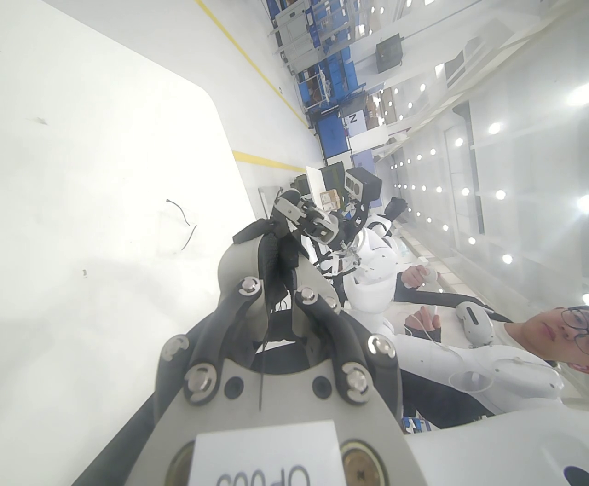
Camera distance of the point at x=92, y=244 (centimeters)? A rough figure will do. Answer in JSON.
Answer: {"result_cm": 29}
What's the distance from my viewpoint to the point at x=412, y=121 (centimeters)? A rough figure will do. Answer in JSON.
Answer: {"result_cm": 574}
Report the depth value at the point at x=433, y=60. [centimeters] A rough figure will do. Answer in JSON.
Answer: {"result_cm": 455}
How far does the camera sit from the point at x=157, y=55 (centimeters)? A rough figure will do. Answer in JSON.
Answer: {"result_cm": 137}
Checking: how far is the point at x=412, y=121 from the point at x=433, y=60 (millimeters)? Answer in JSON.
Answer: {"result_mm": 1383}
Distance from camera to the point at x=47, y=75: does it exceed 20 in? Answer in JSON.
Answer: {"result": false}
